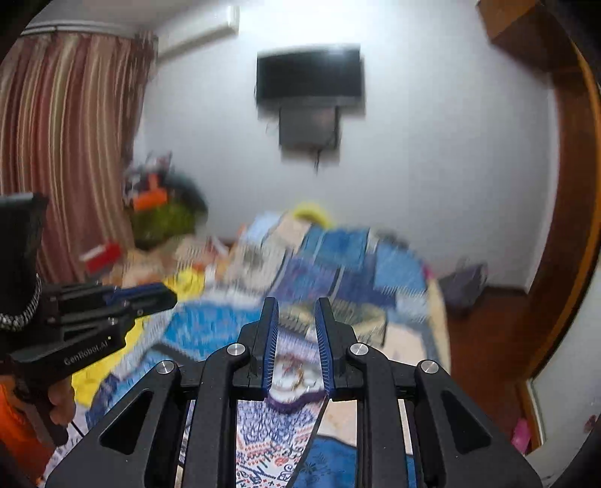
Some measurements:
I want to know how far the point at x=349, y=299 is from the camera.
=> Around 70.5cm.
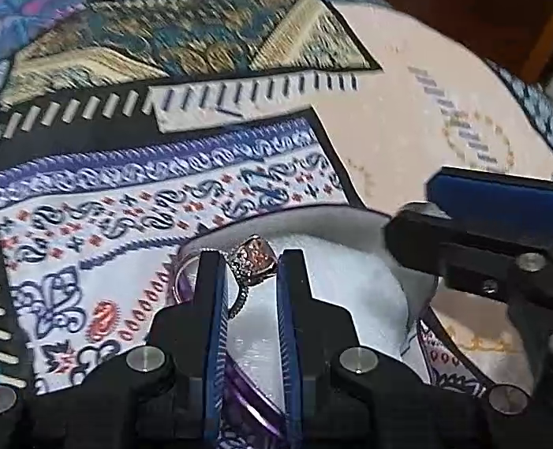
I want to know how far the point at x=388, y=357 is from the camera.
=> Around 8.3cm.
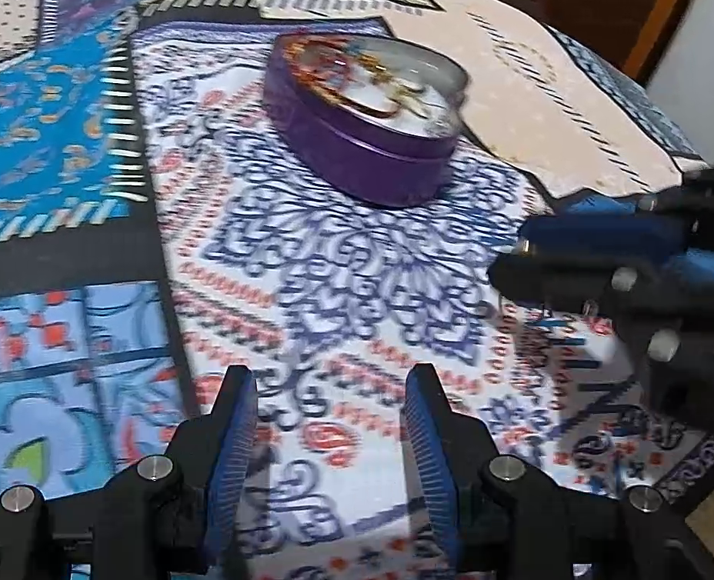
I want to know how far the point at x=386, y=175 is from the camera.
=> Around 18.1cm.
